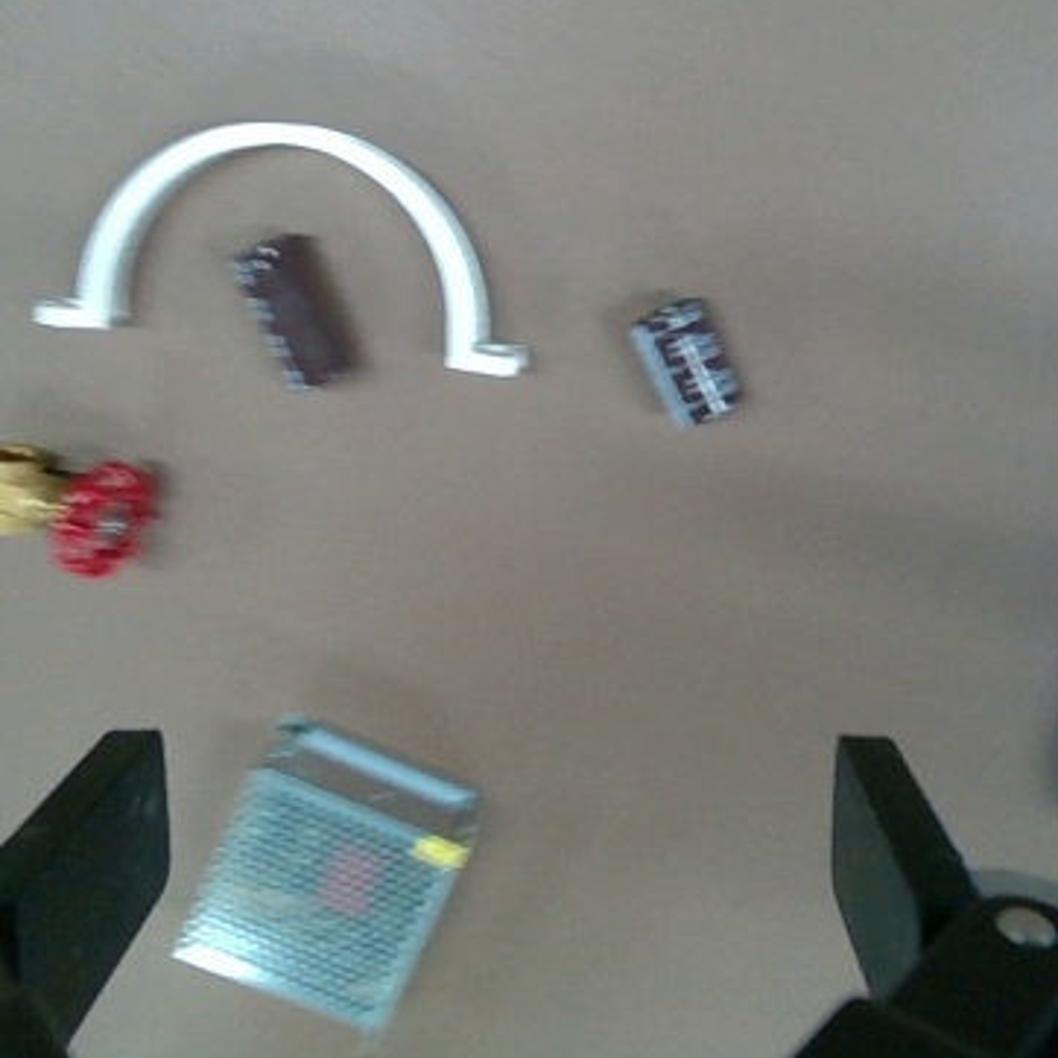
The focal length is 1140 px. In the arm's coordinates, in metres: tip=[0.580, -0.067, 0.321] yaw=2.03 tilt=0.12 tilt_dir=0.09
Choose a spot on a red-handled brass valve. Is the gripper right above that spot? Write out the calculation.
Red-handled brass valve: at (68, 504)
Where the gripper would land: (577, 366)
Gap right in the picture ≈ -0.209 m
Gap up in the picture ≈ -0.048 m
Picture right, in the arm's axes = (cos(yaw), sin(yaw)) = (cos(2.03), sin(2.03)) = (-0.443, 0.896)
Picture up, in the arm's axes = (-sin(yaw), cos(yaw)) = (-0.896, -0.443)
Move = gap right × picture right + gap up × picture up = -0.209 × (-0.443, 0.896) + (-0.048) × (-0.896, -0.443) = (0.136, -0.166) m
Target = tip + move = (0.580, -0.067) + (0.136, -0.166) = (0.716, -0.233) m
Length of the move = √(0.136² + (-0.166)²) = 0.215 m
Lined up (within 0.02 m)? 0.215 ≥ 0.02, so no
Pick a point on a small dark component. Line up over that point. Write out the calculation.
Small dark component: at (293, 308)
Where the gripper would land: (577, 366)
Gap right in the picture ≈ -0.115 m
Gap up in the picture ≈ 0.030 m
Picture right, in the arm's axes = (cos(yaw), sin(yaw)) = (cos(2.03), sin(2.03)) = (-0.443, 0.896)
Picture up, in the arm's axes = (-sin(yaw), cos(yaw)) = (-0.896, -0.443)
Move = gap right × picture right + gap up × picture up = -0.115 × (-0.443, 0.896) + 0.030 × (-0.896, -0.443) = (0.024, -0.116) m
Target = tip + move = (0.580, -0.067) + (0.024, -0.116) = (0.604, -0.183) m
Length of the move = √(0.024² + (-0.116)²) = 0.118 m
Already lined up (within 0.02 m)? 0.118 ≥ 0.02, so no
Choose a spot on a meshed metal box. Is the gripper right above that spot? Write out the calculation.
Meshed metal box: at (331, 872)
Where the gripper would land: (577, 366)
Gap right in the picture ≈ -0.114 m
Gap up in the picture ≈ -0.227 m
Picture right, in the arm's axes = (cos(yaw), sin(yaw)) = (cos(2.03), sin(2.03)) = (-0.443, 0.896)
Picture up, in the arm's axes = (-sin(yaw), cos(yaw)) = (-0.896, -0.443)
Move = gap right × picture right + gap up × picture up = -0.114 × (-0.443, 0.896) + (-0.227) × (-0.896, -0.443) = (0.254, -0.002) m
Target = tip + move = (0.580, -0.067) + (0.254, -0.002) = (0.834, -0.069) m
Length of the move = √(0.254² + (-0.002)²) = 0.254 m
Lined up (within 0.02 m)? 0.254 ≥ 0.02, so no
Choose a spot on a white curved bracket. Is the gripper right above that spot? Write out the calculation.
White curved bracket: at (276, 138)
Where the gripper would land: (577, 366)
Gap right in the picture ≈ -0.118 m
Gap up in the picture ≈ 0.097 m
Picture right, in the arm's axes = (cos(yaw), sin(yaw)) = (cos(2.03), sin(2.03)) = (-0.443, 0.896)
Picture up, in the arm's axes = (-sin(yaw), cos(yaw)) = (-0.896, -0.443)
Move = gap right × picture right + gap up × picture up = -0.118 × (-0.443, 0.896) + 0.097 × (-0.896, -0.443) = (-0.035, -0.149) m
Target = tip + move = (0.580, -0.067) + (-0.035, -0.149) = (0.545, -0.216) m
Length of the move = √((-0.035)² + (-0.149)²) = 0.153 m
Lined up (within 0.02 m)? 0.153 ≥ 0.02, so no
